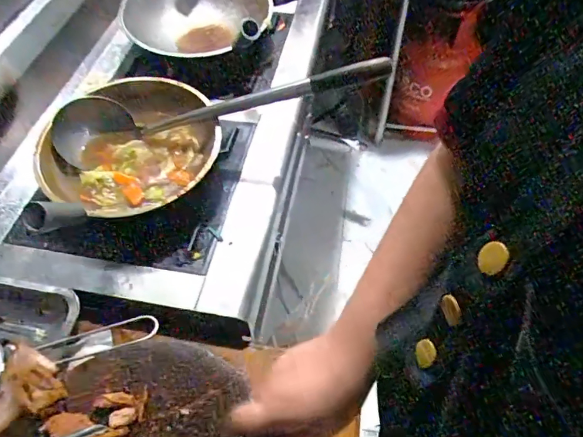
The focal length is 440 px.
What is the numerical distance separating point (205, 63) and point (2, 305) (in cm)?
57.7

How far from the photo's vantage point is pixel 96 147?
683 millimetres

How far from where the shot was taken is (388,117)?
169.2cm

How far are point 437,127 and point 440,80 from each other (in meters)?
0.200

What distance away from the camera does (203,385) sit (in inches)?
19.22

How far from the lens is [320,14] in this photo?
3.301 feet

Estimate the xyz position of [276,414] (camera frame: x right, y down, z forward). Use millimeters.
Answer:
(-13, 164, 370)

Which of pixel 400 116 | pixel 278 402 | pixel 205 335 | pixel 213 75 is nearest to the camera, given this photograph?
pixel 278 402

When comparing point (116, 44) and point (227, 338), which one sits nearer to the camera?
point (227, 338)

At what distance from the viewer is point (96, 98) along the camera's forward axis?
2.226ft

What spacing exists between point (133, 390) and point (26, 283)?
0.738ft

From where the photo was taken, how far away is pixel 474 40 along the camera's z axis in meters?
1.526

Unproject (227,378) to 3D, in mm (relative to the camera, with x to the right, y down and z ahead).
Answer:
(-71, 179, 493)

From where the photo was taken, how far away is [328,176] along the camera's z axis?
5.222 ft

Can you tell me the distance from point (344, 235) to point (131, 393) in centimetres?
116.4

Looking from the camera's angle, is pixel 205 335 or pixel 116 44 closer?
pixel 205 335

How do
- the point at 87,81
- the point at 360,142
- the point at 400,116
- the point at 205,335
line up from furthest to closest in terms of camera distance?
the point at 400,116
the point at 360,142
the point at 87,81
the point at 205,335

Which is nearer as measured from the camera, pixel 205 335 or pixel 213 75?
pixel 205 335

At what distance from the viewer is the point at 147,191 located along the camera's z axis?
627mm

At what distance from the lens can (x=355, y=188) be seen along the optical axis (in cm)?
167.9

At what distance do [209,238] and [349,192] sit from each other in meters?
1.089

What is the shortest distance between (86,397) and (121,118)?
41.5 centimetres

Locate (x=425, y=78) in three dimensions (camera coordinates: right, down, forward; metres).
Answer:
(0.476, -0.500, 1.572)
